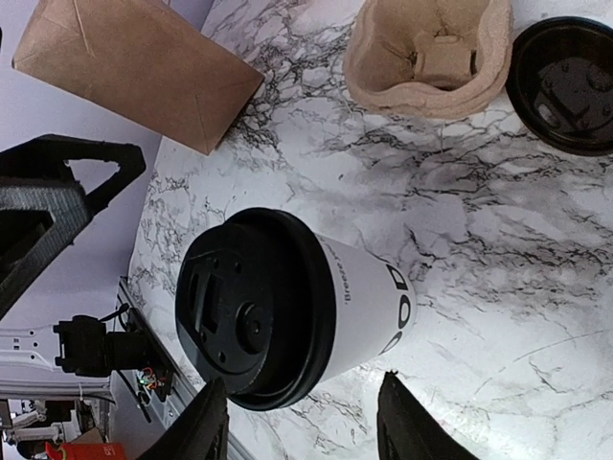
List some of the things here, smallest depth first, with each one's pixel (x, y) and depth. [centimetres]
- black plastic lid: [256, 311]; 11.5 cm
- white paper coffee cup: [376, 303]; 14.3 cm
- brown paper bag: [140, 60]; 27.7 cm

